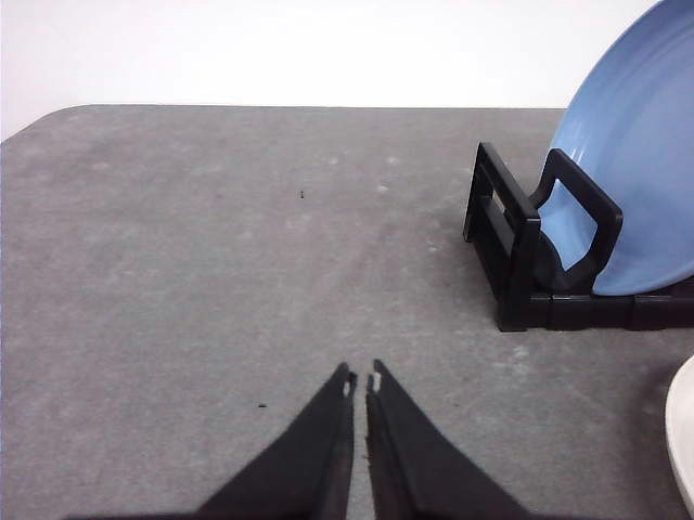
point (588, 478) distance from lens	22.5 centimeters
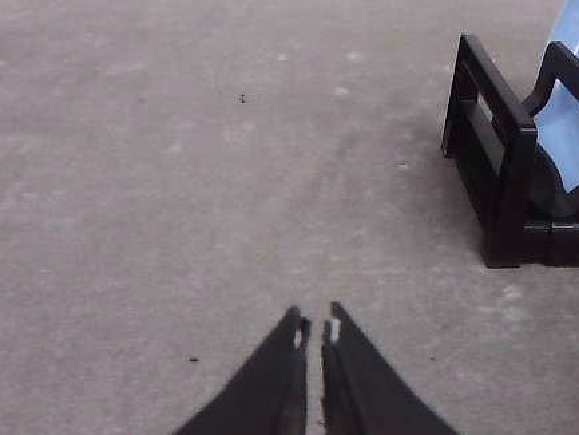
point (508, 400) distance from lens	24.4 centimeters
